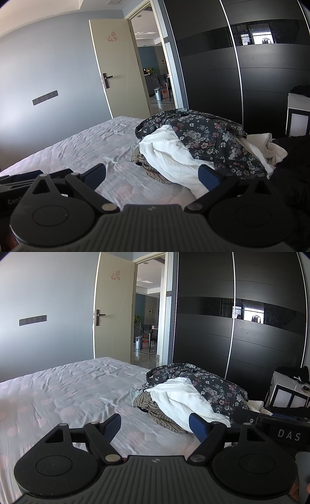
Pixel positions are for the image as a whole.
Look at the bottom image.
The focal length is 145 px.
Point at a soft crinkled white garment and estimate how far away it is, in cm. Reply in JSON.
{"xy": [180, 401], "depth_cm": 51.6}
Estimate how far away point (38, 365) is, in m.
1.507
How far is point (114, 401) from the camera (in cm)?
67.2
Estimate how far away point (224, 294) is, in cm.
131.9
